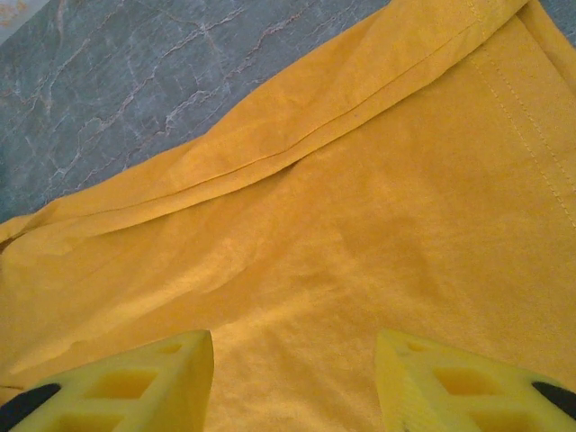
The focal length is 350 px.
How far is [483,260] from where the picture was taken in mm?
156

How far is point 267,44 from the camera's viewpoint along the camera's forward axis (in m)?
0.20

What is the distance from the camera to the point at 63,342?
0.28m

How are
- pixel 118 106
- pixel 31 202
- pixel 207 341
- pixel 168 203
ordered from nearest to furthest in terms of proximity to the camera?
1. pixel 207 341
2. pixel 168 203
3. pixel 118 106
4. pixel 31 202

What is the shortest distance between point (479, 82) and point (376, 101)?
0.149 feet

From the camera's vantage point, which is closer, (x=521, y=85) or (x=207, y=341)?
(x=207, y=341)

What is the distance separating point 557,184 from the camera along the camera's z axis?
0.15 metres

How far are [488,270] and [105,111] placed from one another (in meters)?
0.27

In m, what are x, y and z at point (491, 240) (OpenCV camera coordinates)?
(0.089, 0.012, 0.155)

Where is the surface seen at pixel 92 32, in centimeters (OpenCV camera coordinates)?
(-15.5, -14.0, 27.1)

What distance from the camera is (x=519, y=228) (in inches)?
5.94

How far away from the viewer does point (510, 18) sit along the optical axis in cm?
15.2

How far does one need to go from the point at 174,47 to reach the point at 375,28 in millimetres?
138

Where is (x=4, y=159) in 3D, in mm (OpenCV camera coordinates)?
(-263, -49, 320)

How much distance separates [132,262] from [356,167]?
17.1 cm

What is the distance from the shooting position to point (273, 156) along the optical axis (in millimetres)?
195

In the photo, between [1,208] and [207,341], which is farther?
[1,208]

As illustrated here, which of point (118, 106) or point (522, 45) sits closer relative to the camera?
point (522, 45)

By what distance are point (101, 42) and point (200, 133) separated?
12.5cm

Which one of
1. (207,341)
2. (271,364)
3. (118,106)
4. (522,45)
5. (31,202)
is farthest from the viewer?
(31,202)

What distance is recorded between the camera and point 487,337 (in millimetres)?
156

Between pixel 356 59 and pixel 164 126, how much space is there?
0.446 ft

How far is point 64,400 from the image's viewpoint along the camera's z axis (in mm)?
58
